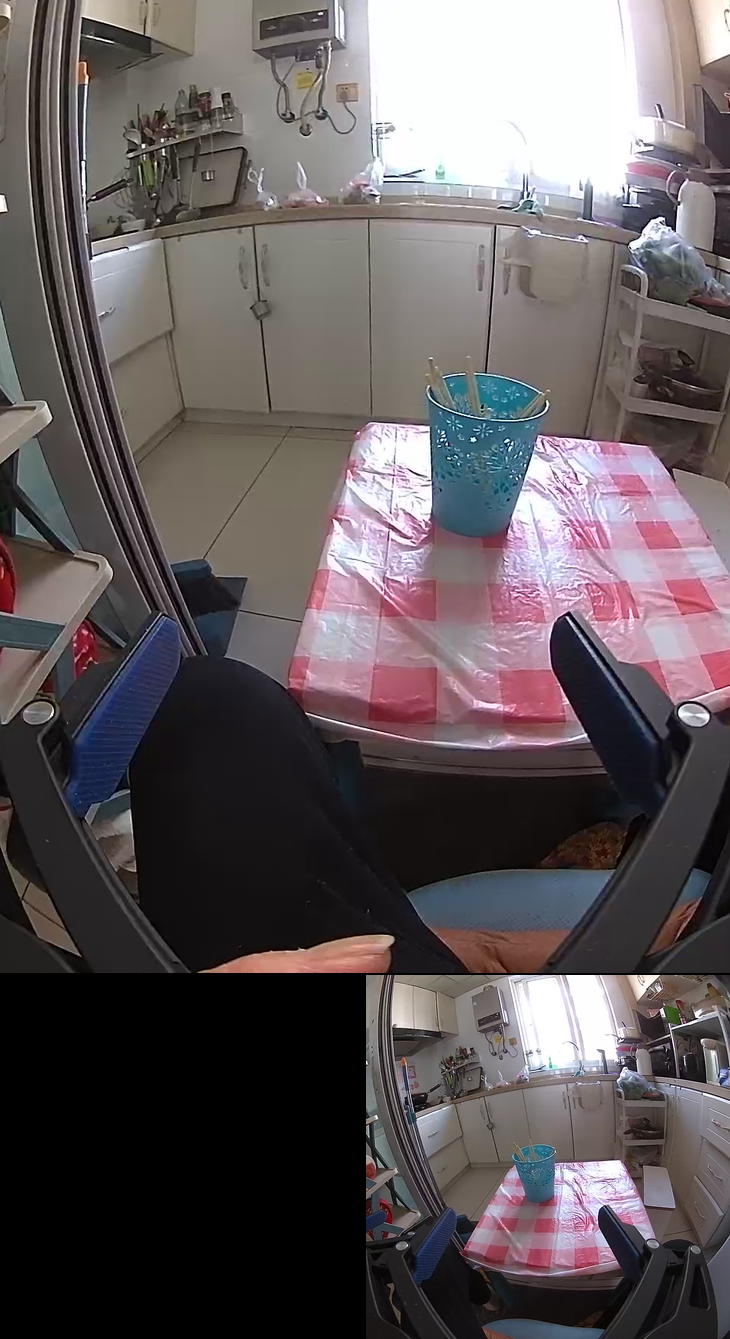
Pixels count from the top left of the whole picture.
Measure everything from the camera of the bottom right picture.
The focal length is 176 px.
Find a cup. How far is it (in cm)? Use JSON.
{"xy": [535, 1172], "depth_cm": 50.2}
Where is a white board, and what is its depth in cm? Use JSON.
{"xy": [658, 1187], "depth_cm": 69.5}
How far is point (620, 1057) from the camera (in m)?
1.354
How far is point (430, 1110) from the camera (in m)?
1.270
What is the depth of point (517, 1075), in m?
1.639
